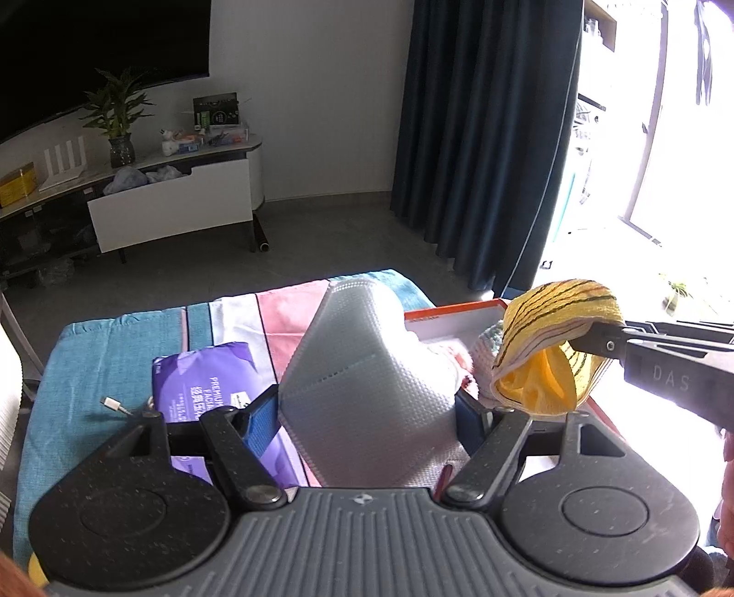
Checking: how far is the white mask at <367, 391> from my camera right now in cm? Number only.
12.2

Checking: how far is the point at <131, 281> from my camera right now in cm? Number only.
113.9

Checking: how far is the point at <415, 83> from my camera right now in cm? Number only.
126.1

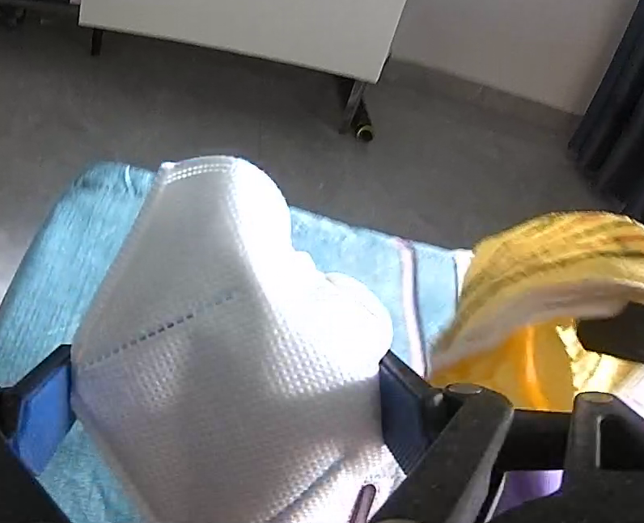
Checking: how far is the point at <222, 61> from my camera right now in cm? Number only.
143.7

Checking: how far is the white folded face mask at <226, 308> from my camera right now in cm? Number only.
12.3

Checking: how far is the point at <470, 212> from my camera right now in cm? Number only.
129.1

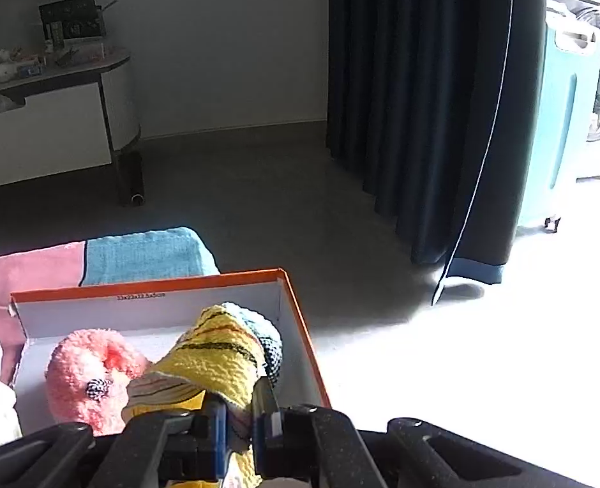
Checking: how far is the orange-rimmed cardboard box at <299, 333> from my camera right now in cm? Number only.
32.7

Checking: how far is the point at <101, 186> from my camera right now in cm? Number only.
147.9

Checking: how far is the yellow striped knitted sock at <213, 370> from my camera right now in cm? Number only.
12.0

